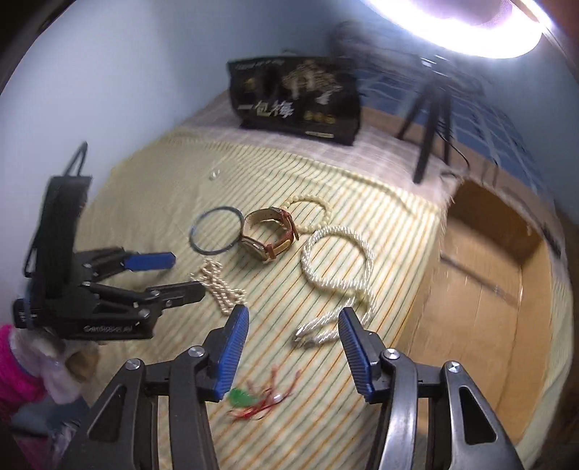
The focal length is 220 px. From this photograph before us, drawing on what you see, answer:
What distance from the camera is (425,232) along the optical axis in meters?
0.23

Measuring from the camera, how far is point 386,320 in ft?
0.61

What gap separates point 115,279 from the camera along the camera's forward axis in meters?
0.23

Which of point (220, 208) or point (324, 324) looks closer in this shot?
point (324, 324)

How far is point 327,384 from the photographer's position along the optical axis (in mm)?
162

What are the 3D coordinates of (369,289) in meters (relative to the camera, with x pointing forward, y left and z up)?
(0.202, -0.076, -0.037)

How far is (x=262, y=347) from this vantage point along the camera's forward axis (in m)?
0.18

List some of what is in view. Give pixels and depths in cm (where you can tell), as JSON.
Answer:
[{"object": "red cord charm", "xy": [261, 401]}, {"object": "black bag", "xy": [297, 101], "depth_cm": 30.3}, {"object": "tripod", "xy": [431, 119], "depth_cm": 22.7}]

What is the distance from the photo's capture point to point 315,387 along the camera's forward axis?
162 mm

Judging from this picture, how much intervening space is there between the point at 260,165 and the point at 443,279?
283mm

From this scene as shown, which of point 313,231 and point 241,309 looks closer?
point 241,309

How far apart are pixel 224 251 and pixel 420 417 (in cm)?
26.5

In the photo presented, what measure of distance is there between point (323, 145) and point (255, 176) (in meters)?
0.13

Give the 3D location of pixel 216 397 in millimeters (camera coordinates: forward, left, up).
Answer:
(62, 25, -50)

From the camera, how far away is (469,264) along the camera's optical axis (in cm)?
19.7

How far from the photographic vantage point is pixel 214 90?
0.47 meters

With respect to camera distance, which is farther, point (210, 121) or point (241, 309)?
point (210, 121)

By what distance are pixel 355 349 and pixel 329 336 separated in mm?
107
